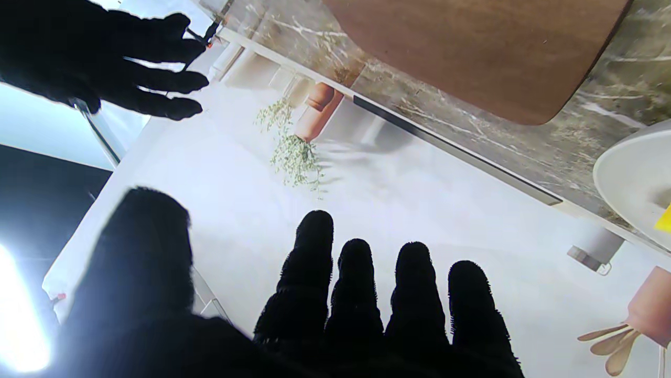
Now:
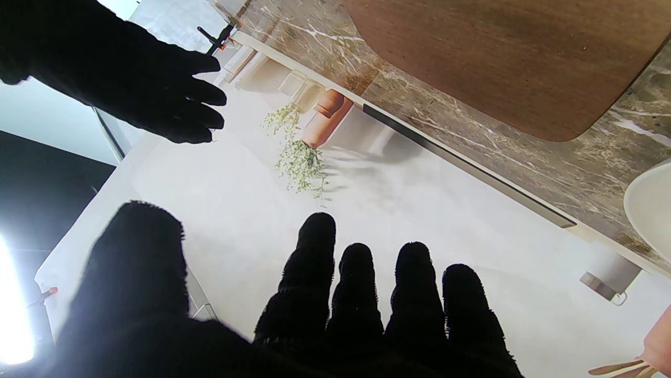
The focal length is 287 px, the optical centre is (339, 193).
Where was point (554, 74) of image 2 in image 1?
[522, 65]
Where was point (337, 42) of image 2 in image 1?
[323, 37]
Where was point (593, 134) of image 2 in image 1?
[565, 117]
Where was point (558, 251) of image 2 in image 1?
[546, 228]
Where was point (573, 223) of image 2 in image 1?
[560, 201]
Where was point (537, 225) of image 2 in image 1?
[526, 204]
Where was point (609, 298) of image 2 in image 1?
[595, 269]
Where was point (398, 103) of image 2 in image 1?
[386, 94]
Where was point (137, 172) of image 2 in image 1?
[134, 176]
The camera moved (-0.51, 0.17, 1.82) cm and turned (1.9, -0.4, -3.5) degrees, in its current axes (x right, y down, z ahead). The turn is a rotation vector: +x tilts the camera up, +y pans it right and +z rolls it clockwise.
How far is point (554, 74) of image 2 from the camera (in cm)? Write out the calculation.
In image 1: (522, 65)
Lens distortion: small
Without the rotation = (522, 65) rotated by (-1.9, 0.4, 3.5) degrees = (529, 87)
Parallax in x = 529 - 554 = -25 px
Pixels from centre = 529 - 339 = 190 px
Depth = (focal length · move right - pixels from centre · move ahead) / parallax = (287 · (-0.51) - 190 · 1.82) / (-25) = (-146.37 - 345.8) / (-25) = -492.17 / (-25) = 19.7 cm
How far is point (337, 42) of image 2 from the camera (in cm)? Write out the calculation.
In image 1: (323, 37)
Lens distortion: small
Without the rotation = (323, 37) rotated by (-1.9, 0.4, 3.5) degrees = (334, 49)
Parallax in y = 49 - 42 = 7 px, too small to triangulate
Depth ≈ 43.6 cm
